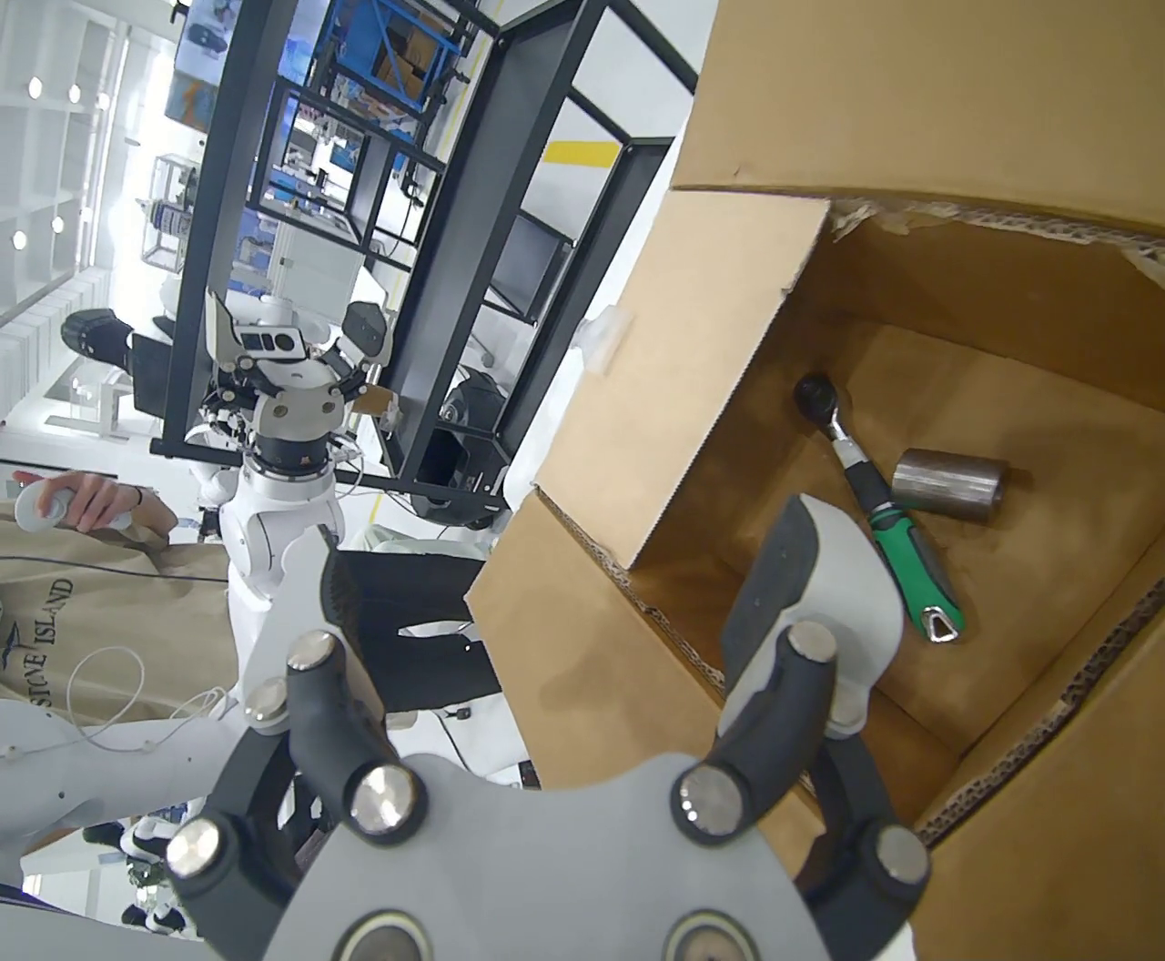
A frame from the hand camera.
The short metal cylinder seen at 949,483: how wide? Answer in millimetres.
37 millimetres.

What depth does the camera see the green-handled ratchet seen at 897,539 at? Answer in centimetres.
27.0 centimetres.

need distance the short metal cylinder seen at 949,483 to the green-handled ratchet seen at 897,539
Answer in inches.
1.8 inches.

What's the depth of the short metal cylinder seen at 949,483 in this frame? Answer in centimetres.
24.3 centimetres.

